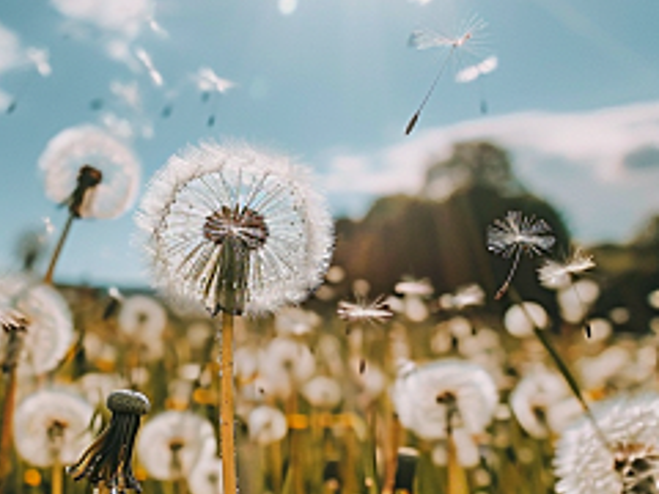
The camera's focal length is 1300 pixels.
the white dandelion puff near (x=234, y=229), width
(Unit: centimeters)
4.5 cm
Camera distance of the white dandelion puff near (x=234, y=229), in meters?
0.290 m
